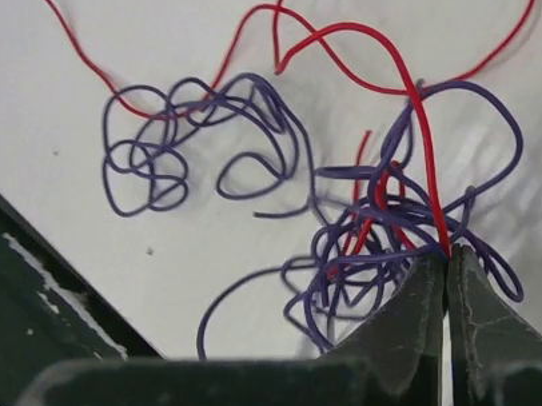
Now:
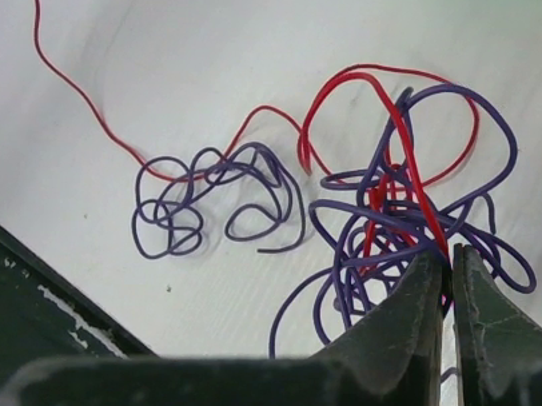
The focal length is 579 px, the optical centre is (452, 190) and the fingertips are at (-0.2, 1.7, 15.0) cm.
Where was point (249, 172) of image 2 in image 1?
[244, 112]
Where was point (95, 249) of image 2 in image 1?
[66, 194]
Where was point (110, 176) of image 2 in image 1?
[83, 106]
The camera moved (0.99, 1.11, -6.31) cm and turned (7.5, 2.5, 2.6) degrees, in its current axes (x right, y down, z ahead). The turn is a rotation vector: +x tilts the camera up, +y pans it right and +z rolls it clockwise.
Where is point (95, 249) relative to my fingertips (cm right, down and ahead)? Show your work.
Same point in image 1: (66, 194)
Lens distortion: small
With the camera's turn undone = (66, 194) rotated by (-7.5, -2.5, -2.6) degrees = (26, 291)
Shift in x = 26 - 95 = -69 px
Pixels from centre = 26 - 452 = -426 px
Depth = (focal length * move right - pixels from centre * move ahead) / shift = (579 * 0.99 - (-426) * (-6.31)) / (-69) = (573.21 - 2688.06) / (-69) = -2114.85 / (-69) = 30.6 cm
Right of the camera: about -19.0 cm
Down from the camera: about 3.1 cm
From the fingertips = (right, down, depth) - fingertips = (-19.0, 3.1, 30.6) - (-0.2, 1.7, 15.0) = (-18.8, 1.4, 15.6) cm
Would the fingertips close on that exact spot? no
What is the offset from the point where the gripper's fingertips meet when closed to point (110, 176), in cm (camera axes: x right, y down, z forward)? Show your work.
Same point in image 1: (83, 106)
Lens distortion: small
With the camera's turn undone = (83, 106) rotated by (-7.5, -2.5, -2.6) degrees = (48, 199)
Shift in x = 48 - 110 = -62 px
Pixels from centre = 48 - 452 = -404 px
Depth = (focal length * move right - pixels from centre * move ahead) / shift = (579 * 0.99 - (-404) * (-6.31)) / (-62) = (573.21 - 2549.24) / (-62) = -1976.03 / (-62) = 31.9 cm
Right of the camera: about -19.0 cm
Down from the camera: about -0.8 cm
From the fingertips = (right, down, depth) - fingertips = (-19.0, -0.8, 31.9) - (-0.2, 1.7, 15.0) = (-18.8, -2.5, 16.9) cm
Would the fingertips close on that exact spot? no
